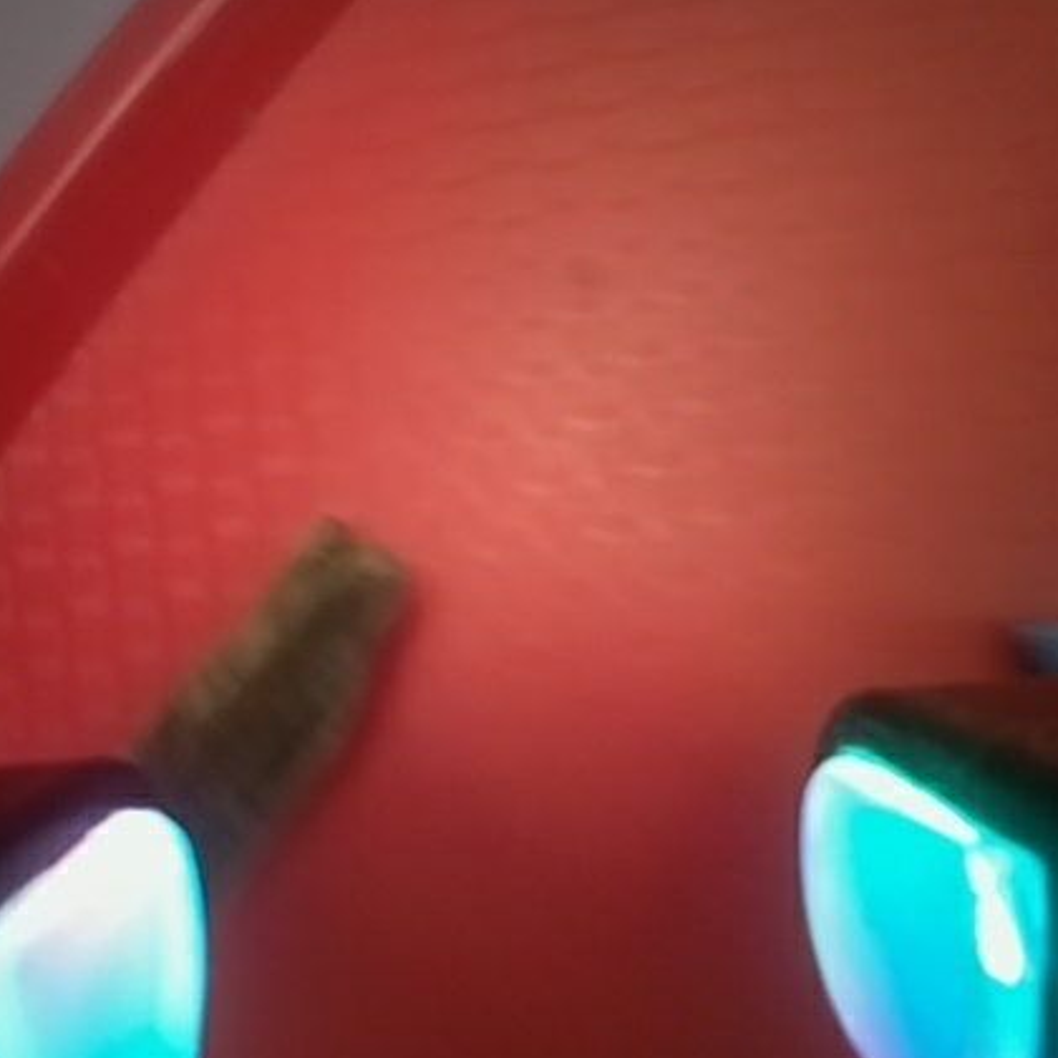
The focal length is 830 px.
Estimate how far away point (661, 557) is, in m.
0.124
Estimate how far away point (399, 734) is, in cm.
12.4
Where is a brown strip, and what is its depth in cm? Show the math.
Position in the image: (280, 691)
Edge pixels: (219, 646), (340, 752)
Size in pixels = √((340 - 219)² + (752 - 646)²) = 161 px
Actual size ≈ 2.4 cm
Depth = focal length · actual size / size in pixels = 830 · 2.4 / 161 = 12.4 cm
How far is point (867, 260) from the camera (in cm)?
12.5
